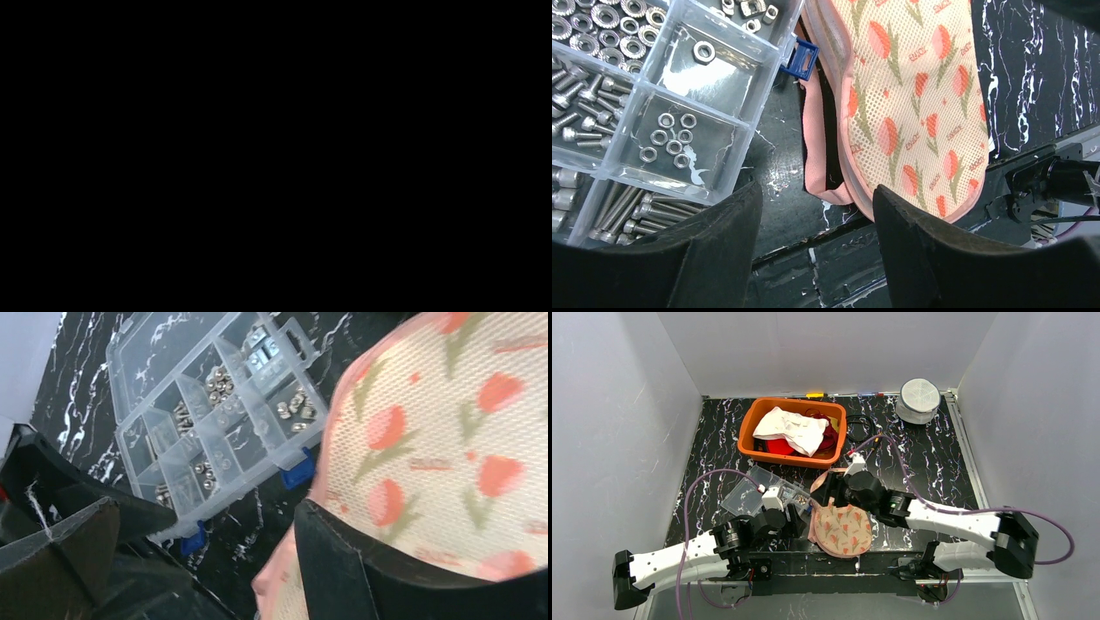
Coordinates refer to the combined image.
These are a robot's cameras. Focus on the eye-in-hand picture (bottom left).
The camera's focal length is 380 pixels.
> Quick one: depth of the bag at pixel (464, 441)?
20.9 cm
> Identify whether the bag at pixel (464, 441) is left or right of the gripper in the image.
right
